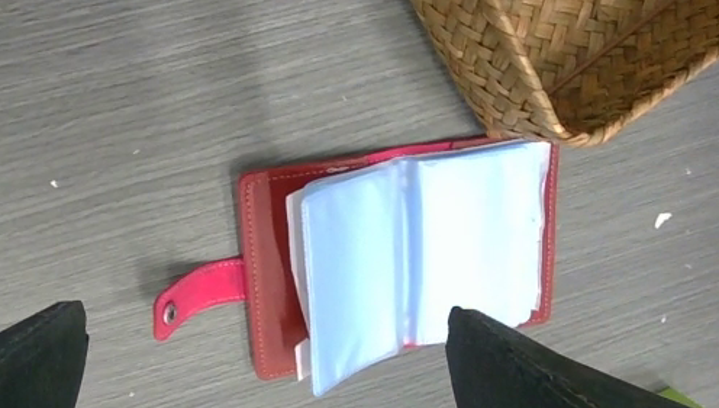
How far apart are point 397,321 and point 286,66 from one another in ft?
0.43

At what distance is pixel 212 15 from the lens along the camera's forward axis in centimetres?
25.2

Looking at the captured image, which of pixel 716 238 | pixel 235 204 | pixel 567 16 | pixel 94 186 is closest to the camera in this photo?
pixel 94 186

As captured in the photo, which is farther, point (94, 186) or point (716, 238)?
point (716, 238)

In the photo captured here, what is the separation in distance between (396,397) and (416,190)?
0.12 meters

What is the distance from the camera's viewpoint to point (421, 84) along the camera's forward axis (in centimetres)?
29.1

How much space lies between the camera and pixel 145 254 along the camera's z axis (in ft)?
0.88

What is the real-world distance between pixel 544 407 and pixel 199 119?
0.20 metres

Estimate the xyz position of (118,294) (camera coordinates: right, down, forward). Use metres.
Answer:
(-0.109, 0.040, 0.270)

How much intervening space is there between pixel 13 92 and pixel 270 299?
14.1 cm

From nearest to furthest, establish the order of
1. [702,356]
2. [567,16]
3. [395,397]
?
[567,16]
[395,397]
[702,356]

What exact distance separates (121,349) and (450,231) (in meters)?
0.16

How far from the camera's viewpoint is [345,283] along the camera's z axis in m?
0.28

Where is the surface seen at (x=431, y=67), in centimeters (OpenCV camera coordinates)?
(3.1, -6.1, 29.1)

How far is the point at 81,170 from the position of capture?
0.25 metres

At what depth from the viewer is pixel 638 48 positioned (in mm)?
304

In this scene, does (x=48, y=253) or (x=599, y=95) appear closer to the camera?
(x=48, y=253)

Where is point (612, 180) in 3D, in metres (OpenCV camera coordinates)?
(0.128, -0.011, 0.342)

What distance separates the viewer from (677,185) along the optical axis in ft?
1.17

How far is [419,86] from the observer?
29.1 centimetres

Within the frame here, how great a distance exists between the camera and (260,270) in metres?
0.28

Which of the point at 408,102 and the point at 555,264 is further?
the point at 555,264
